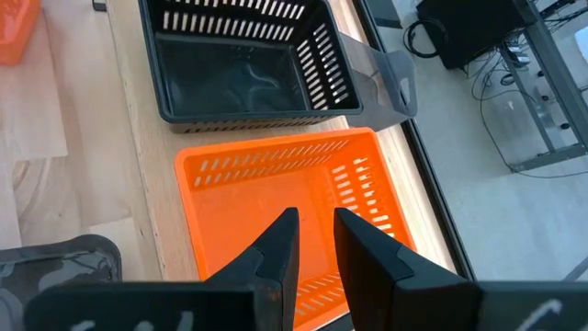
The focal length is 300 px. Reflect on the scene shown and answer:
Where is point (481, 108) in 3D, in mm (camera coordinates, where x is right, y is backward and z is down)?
(1504, -2370, -456)

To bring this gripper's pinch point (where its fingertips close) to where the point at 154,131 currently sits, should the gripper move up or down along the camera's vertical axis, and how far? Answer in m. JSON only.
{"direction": "up", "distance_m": 0.043}

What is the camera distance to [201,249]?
14.9 centimetres

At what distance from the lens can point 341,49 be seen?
256 millimetres

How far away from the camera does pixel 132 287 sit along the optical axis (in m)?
0.036

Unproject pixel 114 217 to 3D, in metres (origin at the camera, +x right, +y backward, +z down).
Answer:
(-0.189, -0.318, 0.054)

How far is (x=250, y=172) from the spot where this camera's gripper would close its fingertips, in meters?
0.129

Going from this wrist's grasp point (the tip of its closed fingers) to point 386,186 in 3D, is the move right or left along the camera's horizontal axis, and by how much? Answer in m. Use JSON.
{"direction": "right", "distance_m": 0.062}

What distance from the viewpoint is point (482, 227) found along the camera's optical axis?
1947 millimetres

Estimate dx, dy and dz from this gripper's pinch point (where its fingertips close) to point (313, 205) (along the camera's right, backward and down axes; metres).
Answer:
(0.008, -0.157, 0.016)

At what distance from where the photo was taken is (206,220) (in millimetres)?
221

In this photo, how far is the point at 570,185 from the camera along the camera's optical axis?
2.681 meters

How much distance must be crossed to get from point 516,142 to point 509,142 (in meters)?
0.109

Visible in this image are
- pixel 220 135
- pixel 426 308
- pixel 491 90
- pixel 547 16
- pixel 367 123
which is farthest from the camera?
pixel 491 90

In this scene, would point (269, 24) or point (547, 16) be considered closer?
point (269, 24)

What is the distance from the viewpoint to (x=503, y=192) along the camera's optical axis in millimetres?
2169

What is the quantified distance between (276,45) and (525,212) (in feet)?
8.680

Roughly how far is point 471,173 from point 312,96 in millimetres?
2156

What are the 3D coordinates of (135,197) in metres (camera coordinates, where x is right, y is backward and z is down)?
(-0.174, -0.333, 0.034)

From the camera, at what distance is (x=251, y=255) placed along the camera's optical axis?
2.76 inches

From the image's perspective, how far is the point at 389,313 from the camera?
0.224 feet

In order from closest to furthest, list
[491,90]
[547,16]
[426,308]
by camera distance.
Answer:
[426,308], [547,16], [491,90]

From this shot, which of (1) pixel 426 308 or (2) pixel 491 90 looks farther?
(2) pixel 491 90

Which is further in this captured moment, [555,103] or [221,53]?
[555,103]

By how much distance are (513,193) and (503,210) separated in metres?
0.230

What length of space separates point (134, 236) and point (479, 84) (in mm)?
2780

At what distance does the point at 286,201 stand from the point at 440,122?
83.08 inches
